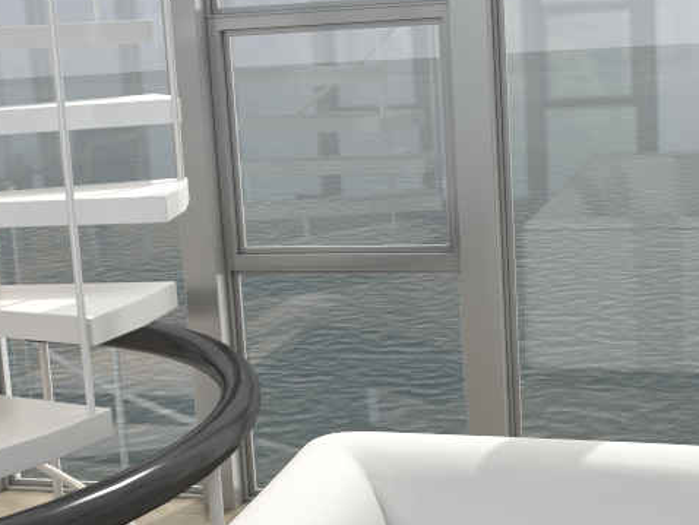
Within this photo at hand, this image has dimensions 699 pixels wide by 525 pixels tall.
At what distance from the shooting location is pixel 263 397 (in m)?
4.32

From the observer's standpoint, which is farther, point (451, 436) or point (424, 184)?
point (424, 184)

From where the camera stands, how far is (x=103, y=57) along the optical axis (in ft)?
13.9

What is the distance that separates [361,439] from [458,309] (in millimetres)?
1450

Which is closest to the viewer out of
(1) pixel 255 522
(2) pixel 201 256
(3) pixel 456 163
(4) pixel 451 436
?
(1) pixel 255 522

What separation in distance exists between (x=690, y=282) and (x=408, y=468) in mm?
1608

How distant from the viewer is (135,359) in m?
4.43

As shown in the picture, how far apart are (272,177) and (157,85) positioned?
49 cm

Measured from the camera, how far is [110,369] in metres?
4.47

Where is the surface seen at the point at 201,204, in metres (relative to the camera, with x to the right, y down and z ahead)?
(-0.47, -0.19, 4.13)

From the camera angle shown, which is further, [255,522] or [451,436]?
[451,436]

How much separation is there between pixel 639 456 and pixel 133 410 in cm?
238

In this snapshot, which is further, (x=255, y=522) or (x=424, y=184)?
(x=424, y=184)

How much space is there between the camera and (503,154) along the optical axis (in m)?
3.93

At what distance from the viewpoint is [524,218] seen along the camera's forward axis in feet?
13.0

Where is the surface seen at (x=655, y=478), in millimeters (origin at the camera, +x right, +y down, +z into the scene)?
(574, 405, 2421)

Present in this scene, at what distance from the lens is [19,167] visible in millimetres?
4419

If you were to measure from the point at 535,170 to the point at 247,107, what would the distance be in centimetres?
94

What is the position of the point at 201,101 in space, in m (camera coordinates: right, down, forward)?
(-0.46, -0.50, 4.06)

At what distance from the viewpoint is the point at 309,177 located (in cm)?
413

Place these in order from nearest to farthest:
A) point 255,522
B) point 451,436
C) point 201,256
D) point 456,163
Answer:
1. point 255,522
2. point 451,436
3. point 456,163
4. point 201,256

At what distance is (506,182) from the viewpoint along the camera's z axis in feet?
12.9

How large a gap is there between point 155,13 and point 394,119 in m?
0.86
